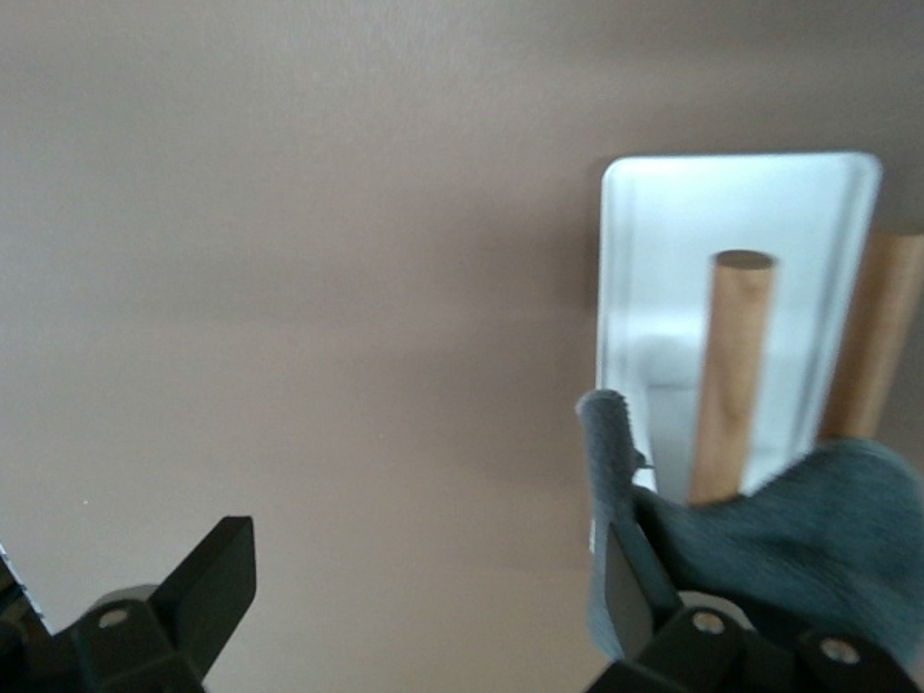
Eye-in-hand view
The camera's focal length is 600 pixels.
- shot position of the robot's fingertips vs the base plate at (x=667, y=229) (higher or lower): Lower
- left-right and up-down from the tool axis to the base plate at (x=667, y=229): Right by 97 millimeters, up by 97 millimeters
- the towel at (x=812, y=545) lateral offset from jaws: Right by 101 millimeters
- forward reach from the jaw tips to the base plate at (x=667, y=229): 110 millimeters
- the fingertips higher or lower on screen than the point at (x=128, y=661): Higher
